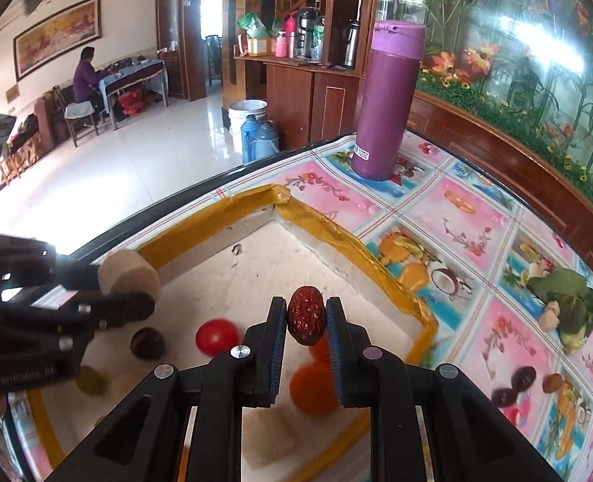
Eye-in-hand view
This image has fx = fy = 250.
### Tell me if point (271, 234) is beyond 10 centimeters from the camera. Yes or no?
yes

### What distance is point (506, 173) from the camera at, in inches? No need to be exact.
30 inches

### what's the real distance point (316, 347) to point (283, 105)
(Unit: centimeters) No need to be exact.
152 centimeters

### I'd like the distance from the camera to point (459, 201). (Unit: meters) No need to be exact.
0.30 meters

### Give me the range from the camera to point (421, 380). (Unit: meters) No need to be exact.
0.06 meters

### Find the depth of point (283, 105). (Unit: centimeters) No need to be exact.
138 centimeters

